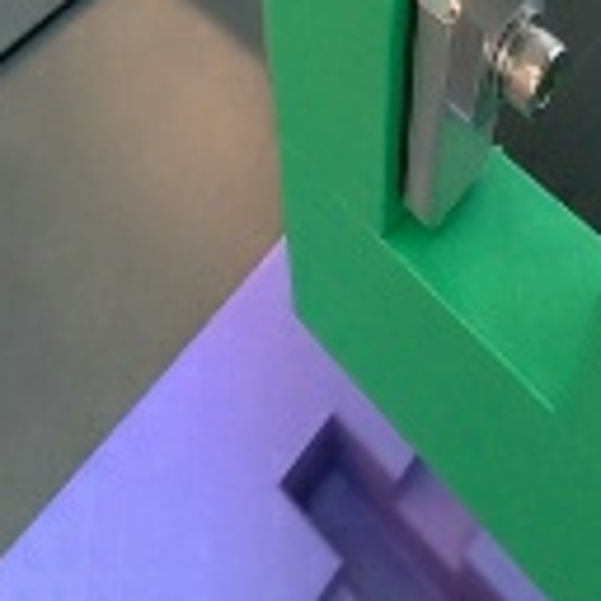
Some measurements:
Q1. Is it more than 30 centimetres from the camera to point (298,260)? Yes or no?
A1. no

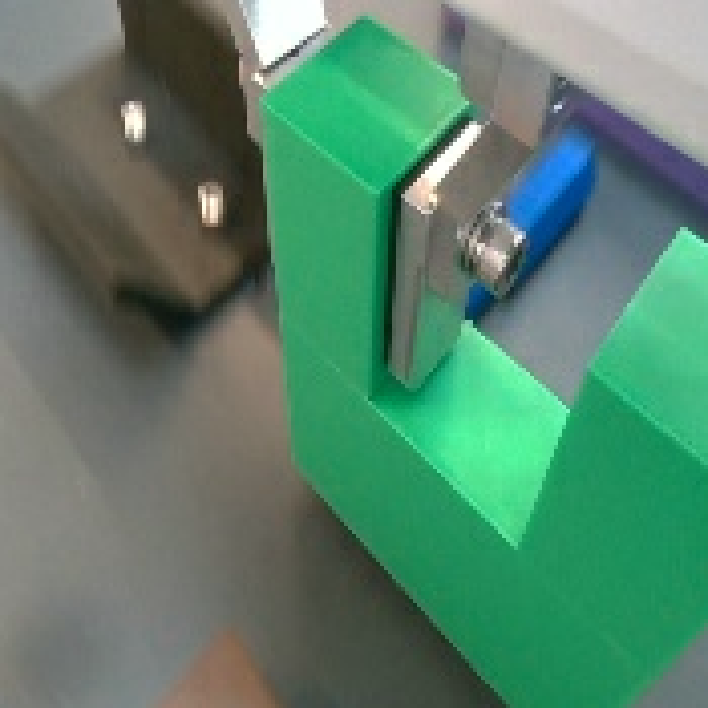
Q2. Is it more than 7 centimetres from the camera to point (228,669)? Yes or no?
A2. yes

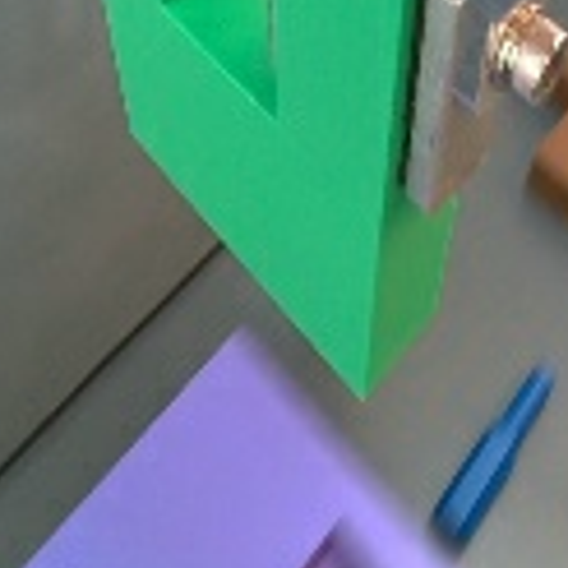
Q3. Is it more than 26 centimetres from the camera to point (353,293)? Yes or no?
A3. no

